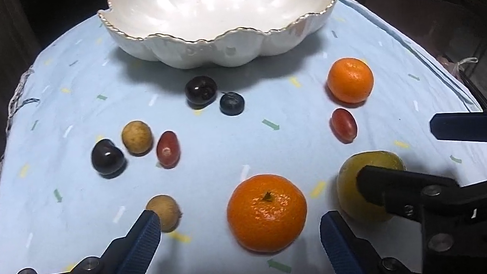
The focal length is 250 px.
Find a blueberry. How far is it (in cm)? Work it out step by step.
Position in the image: (231, 104)
Edge pixels: (219, 103), (245, 103)
Size in pixels = 245 − 219 = 26 px
True size ≈ 2.1 cm
Depth = focal length × true size / size in pixels = 250 × 2.1 / 26 = 20.2 cm
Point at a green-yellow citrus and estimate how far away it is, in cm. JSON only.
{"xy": [350, 184], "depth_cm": 13.2}
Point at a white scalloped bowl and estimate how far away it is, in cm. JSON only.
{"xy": [218, 5], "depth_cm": 32.8}
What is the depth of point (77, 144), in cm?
19.8
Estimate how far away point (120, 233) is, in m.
0.152
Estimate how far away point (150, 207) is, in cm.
14.5
